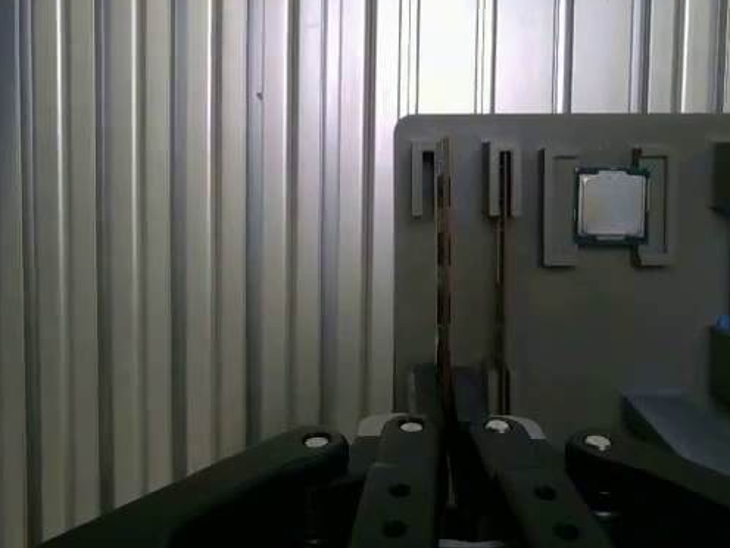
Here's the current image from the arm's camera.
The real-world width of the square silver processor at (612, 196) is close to 1.3 in.
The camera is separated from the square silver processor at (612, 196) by 11.0 in.
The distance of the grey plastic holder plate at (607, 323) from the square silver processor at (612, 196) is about 2.6 in.
